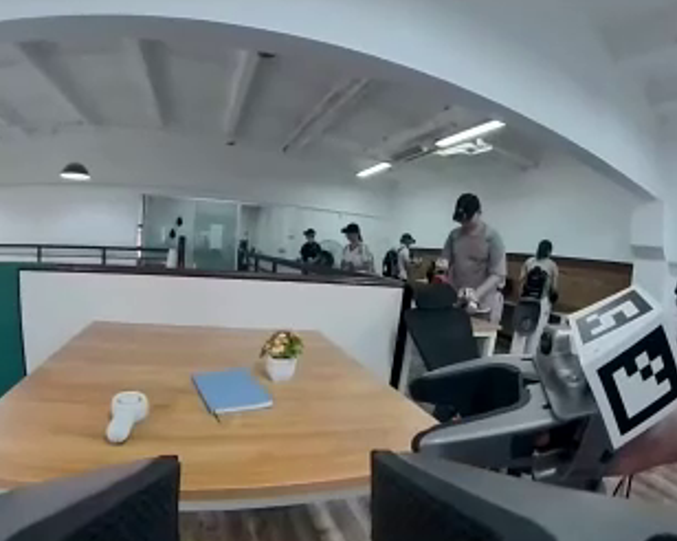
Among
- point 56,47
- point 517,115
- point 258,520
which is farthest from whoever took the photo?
point 56,47

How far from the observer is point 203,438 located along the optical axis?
21.26 inches

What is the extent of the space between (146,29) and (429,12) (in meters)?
1.570

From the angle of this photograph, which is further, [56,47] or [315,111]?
[315,111]

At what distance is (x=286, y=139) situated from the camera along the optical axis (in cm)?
617.9

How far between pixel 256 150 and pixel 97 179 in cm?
315.1

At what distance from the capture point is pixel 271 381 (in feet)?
2.857

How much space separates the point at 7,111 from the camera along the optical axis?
3.679m

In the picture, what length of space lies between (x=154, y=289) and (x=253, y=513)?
108.1 centimetres

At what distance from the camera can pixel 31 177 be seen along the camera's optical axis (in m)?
4.573

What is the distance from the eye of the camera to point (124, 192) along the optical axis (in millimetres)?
5399

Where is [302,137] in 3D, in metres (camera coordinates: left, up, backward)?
(0.619, 2.479, -5.944)

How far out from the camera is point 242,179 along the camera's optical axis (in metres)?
6.239

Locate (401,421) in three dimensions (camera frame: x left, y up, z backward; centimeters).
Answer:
(-15.5, -34.9, -74.1)

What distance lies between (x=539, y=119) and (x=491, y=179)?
3665 mm

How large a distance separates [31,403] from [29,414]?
4.9 centimetres

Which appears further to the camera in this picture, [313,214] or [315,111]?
[313,214]

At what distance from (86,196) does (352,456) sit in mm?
6770

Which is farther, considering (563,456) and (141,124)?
(141,124)

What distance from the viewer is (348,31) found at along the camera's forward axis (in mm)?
1528

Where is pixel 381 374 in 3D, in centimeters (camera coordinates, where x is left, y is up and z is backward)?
(-23.5, -54.7, -171.5)

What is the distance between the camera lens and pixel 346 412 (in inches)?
29.52

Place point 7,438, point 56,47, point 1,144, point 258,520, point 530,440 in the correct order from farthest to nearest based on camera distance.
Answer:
point 1,144 → point 56,47 → point 258,520 → point 7,438 → point 530,440
